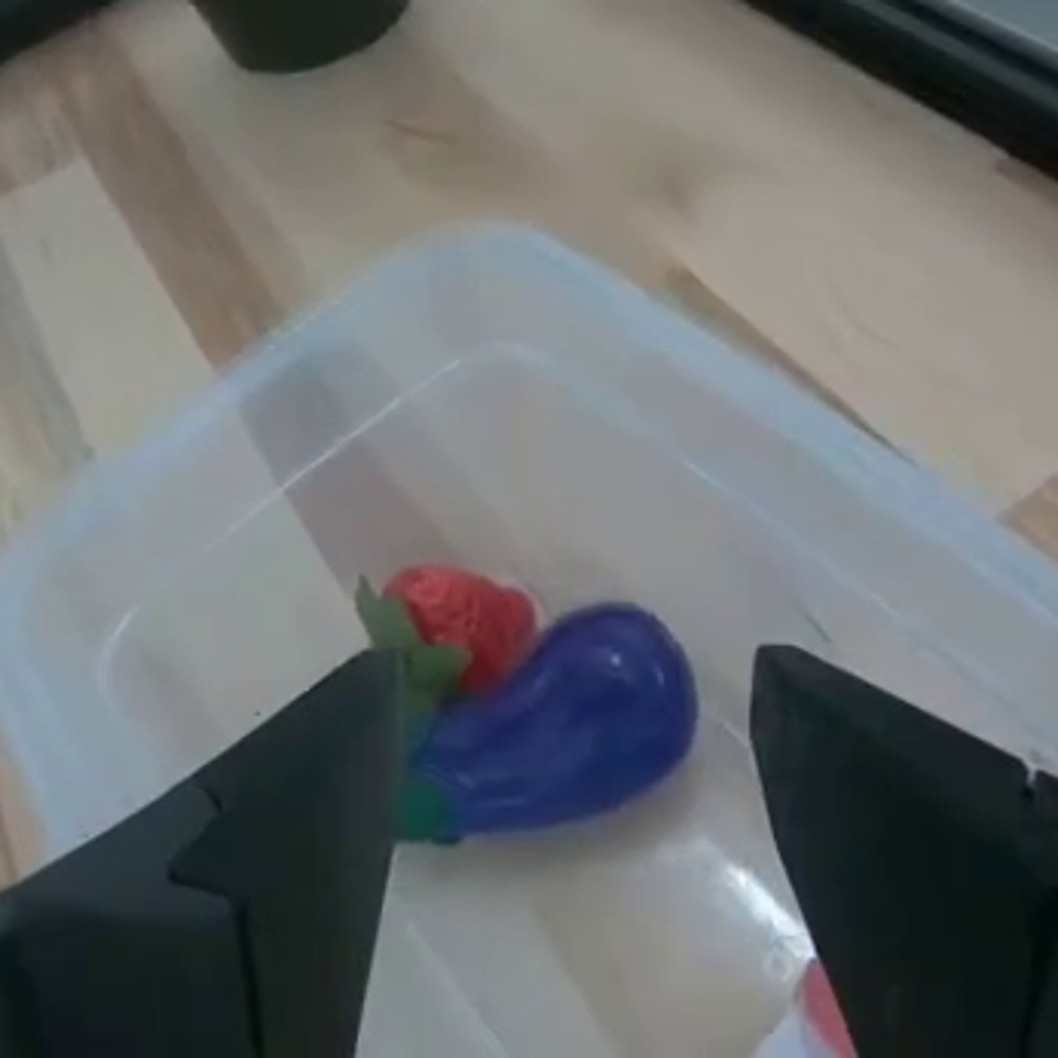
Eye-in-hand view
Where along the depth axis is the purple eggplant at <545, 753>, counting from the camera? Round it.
Around 0.18 m.
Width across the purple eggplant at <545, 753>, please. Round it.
It measures about 0.03 m.
